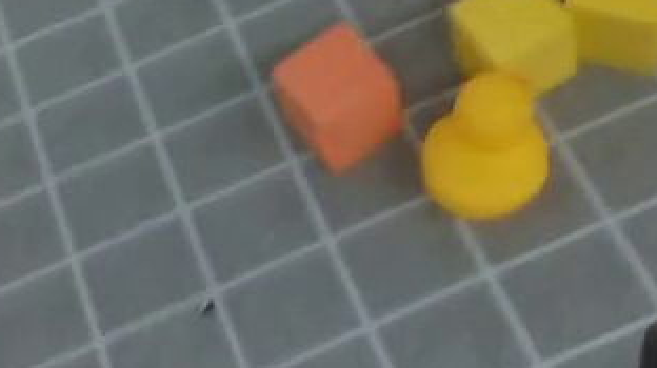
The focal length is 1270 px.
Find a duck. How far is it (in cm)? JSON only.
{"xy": [485, 150], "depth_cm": 47.6}
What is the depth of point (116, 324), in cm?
50.3
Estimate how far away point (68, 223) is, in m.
0.54
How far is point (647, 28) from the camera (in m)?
0.48
